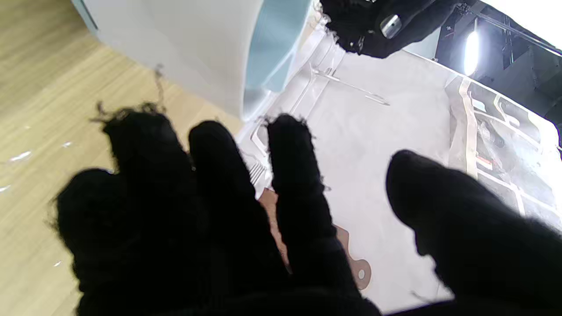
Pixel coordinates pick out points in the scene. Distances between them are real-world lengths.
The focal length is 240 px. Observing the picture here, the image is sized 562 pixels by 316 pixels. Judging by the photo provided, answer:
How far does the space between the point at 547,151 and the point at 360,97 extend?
31.85 inches

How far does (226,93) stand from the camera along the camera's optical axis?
0.120 metres

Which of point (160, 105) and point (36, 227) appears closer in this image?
point (36, 227)

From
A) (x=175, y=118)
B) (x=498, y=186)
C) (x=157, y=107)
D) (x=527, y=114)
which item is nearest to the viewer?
(x=157, y=107)

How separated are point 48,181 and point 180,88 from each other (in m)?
0.155

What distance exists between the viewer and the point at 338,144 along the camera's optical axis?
74.6cm

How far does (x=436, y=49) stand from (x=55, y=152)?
5.850 meters

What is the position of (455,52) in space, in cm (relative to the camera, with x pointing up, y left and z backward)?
(188.6, -312.9, -407.8)

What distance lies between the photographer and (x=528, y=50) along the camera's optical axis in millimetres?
2927

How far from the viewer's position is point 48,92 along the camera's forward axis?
147mm

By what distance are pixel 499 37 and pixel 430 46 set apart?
113.7 centimetres

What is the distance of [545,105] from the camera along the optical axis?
260.5cm

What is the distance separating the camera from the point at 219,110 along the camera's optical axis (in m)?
0.429

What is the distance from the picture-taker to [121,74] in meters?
0.191

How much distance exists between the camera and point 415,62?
1.111 meters

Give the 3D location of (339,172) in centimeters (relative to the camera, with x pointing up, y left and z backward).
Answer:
(-3.0, -19.1, -69.2)

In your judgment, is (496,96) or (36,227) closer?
(36,227)

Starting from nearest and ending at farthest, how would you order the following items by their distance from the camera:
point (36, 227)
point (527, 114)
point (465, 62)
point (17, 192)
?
point (17, 192)
point (36, 227)
point (527, 114)
point (465, 62)

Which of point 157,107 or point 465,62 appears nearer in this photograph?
point 157,107

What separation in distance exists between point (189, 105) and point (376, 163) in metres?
0.599

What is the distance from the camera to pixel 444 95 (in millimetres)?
1005

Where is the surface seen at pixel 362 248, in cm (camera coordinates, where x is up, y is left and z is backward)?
(-21.2, -22.1, -58.8)

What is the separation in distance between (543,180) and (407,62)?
681mm
